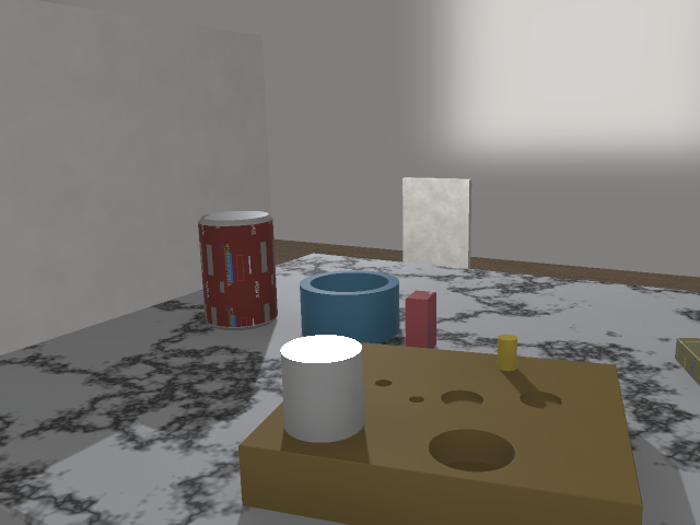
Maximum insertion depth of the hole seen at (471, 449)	19 mm
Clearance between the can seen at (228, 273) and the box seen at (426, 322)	153 mm
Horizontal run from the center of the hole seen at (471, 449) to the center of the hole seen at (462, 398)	60 mm
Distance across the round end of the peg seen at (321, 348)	44 mm
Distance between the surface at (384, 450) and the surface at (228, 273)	331 mm
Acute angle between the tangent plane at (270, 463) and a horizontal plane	90 degrees
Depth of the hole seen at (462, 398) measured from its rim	4 mm
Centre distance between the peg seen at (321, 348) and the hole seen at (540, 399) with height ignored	129 mm
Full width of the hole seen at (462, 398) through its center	25 mm
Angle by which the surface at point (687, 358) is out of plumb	1 degree
